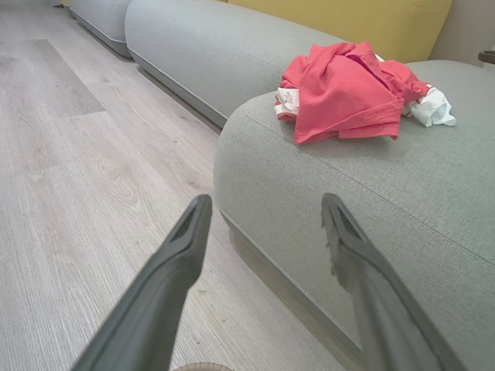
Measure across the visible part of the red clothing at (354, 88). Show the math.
Real span ~ 14.5 cm
Endpoints: (352, 43), (357, 137)
Apparent span = sqrt((357 - 352)**2 + (137 - 43)**2) = 94 px
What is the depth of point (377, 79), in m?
0.408
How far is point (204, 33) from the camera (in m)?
0.999
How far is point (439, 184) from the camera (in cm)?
36.7
